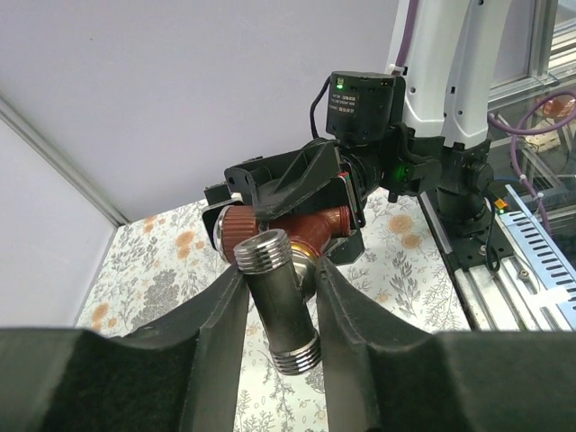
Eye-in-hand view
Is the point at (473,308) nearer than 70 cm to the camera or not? Yes
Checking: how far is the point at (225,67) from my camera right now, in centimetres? Somewhere near 68.0 cm.
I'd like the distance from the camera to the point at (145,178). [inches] About 33.6 in.
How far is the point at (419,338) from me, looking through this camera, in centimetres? The depth is 6.7 cm.
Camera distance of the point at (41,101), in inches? The point at (41,101) sits about 28.1 in away.
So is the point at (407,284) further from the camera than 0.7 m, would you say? No
